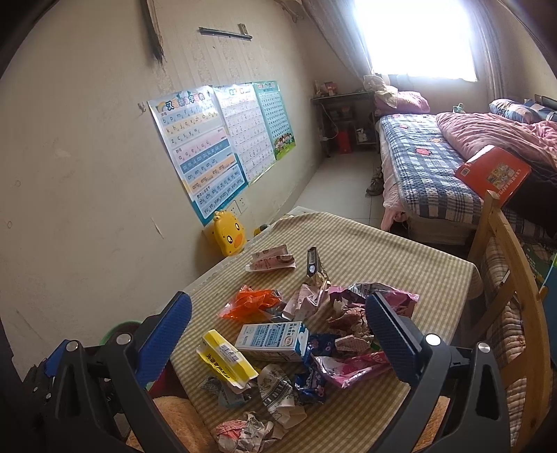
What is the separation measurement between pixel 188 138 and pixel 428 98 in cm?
268.2

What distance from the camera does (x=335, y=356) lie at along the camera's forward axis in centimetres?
27.6

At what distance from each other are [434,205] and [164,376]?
2.445ft

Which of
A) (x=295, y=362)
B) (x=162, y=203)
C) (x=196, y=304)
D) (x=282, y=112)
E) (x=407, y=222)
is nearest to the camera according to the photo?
(x=295, y=362)

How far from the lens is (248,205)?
1171 millimetres

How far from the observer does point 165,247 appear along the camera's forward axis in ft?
2.37

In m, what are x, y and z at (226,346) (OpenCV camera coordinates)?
(-0.081, 0.173, 0.296)

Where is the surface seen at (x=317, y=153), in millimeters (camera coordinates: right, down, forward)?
(426, -879, 2179)

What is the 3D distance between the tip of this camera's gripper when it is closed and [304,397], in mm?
195

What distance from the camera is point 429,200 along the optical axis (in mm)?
464

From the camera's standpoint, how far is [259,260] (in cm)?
48.5

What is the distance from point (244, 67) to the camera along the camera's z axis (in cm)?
102.6

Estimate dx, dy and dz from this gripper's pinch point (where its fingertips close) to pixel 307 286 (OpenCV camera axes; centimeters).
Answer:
(5.1, 5.5, 24.7)

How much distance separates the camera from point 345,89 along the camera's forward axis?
2.11 meters

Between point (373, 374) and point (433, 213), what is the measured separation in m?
0.44

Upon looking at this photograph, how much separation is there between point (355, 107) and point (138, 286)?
2.72 m

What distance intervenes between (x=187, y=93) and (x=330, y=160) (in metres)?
1.85

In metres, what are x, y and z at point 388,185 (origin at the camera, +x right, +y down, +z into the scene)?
(0.375, -0.169, 0.648)

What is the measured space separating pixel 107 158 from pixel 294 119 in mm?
1557

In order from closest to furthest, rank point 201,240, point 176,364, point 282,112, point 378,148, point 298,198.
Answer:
1. point 176,364
2. point 201,240
3. point 282,112
4. point 298,198
5. point 378,148

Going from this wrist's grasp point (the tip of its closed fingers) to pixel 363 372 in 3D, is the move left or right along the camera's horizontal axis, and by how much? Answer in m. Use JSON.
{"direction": "right", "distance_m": 0.107}

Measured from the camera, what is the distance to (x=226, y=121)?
96.0 cm

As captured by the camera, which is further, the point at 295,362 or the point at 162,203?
the point at 162,203

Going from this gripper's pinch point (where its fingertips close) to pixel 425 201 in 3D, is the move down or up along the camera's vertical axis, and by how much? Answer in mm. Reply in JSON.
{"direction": "up", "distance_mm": 125}

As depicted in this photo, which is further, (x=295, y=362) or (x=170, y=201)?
(x=170, y=201)

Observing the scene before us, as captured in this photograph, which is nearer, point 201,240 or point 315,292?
point 315,292

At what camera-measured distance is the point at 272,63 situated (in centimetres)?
129.5
